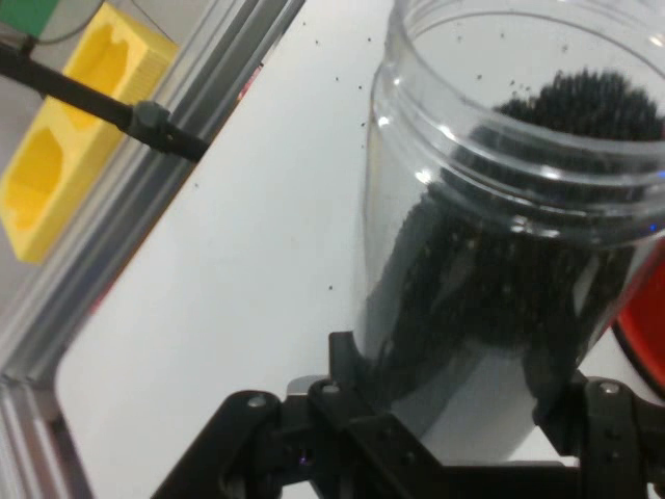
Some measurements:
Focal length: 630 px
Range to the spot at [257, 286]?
About 48.5 centimeters.

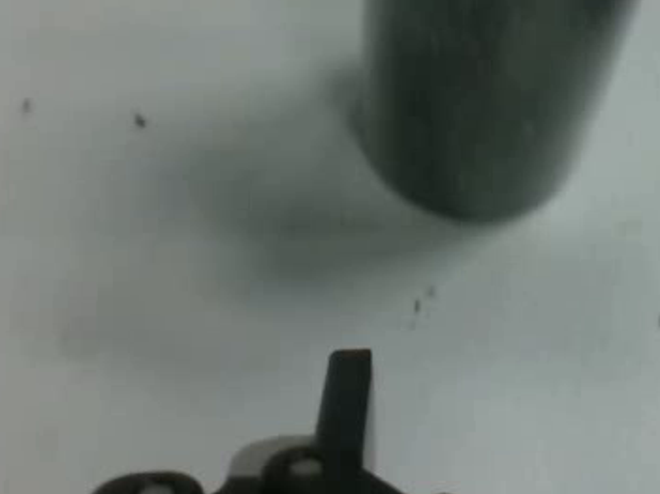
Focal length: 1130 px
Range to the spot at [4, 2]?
About 34.5 centimeters.

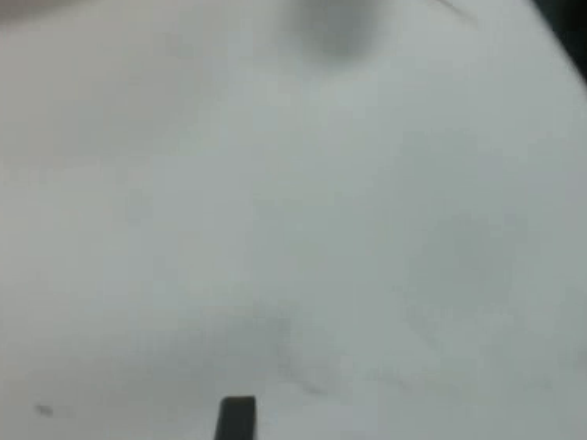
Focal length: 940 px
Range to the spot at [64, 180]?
About 35.9 centimeters.

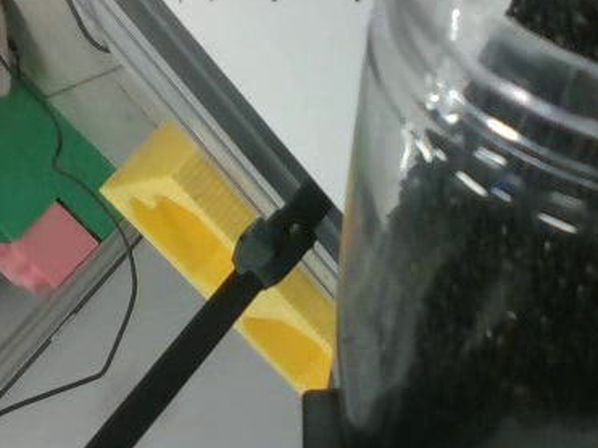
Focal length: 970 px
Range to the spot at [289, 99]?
About 49.6 centimeters.

